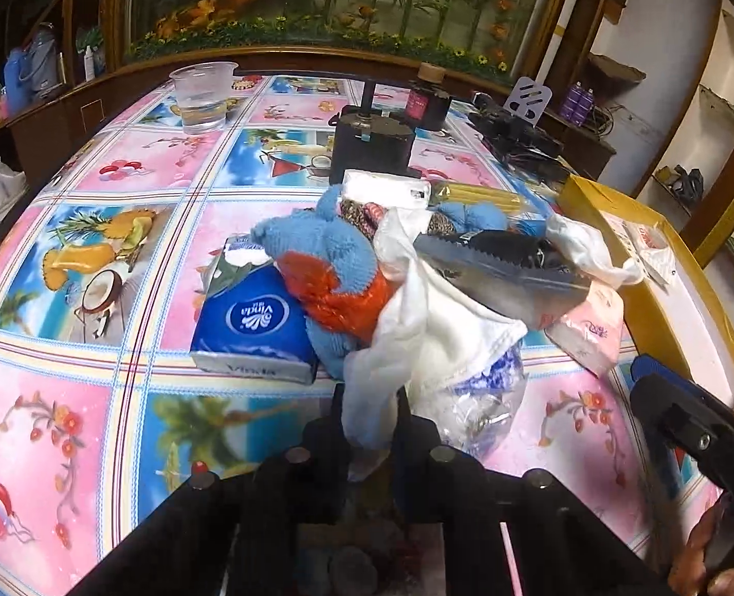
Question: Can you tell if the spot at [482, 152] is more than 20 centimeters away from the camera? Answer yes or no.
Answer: Yes

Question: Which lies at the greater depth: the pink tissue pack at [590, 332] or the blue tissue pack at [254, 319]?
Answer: The pink tissue pack

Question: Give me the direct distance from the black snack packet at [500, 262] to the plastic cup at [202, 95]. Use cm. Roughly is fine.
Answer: ~34 centimeters

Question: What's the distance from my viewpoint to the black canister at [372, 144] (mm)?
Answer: ~199 millimeters

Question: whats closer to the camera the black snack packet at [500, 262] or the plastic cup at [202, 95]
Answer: The black snack packet

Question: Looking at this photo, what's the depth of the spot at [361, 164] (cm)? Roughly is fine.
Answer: ~21 centimeters

